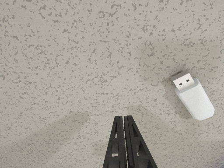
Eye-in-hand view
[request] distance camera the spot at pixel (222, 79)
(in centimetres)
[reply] I'd say 13.7 centimetres.
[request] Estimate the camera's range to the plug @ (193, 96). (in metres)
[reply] I'd estimate 0.135 metres.
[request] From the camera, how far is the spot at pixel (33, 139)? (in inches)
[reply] Somewhere near 7.1 inches.
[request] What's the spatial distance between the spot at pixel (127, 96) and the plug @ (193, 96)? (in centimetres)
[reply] About 4.8 centimetres, straight-line.
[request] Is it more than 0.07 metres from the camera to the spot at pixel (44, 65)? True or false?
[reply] True.
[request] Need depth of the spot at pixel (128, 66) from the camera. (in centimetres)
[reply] It's roughly 12.8 centimetres from the lens.
